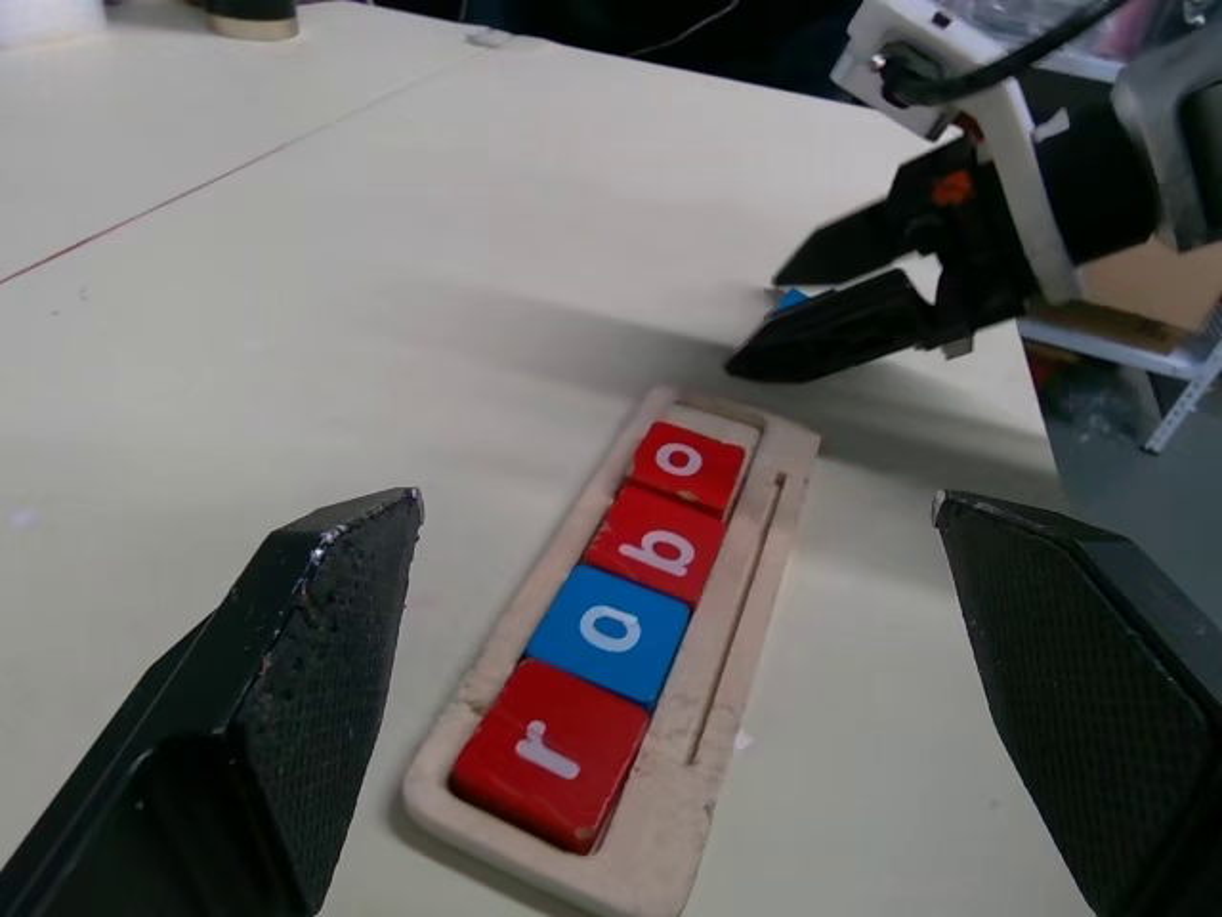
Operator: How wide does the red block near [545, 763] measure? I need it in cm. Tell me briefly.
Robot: Edge to edge, the red block near [545, 763] spans 3.1 cm.
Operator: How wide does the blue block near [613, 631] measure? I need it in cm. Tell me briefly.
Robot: Edge to edge, the blue block near [613, 631] spans 3.0 cm.
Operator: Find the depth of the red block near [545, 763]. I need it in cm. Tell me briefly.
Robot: Looking through the camera, the red block near [545, 763] is about 14.8 cm away.
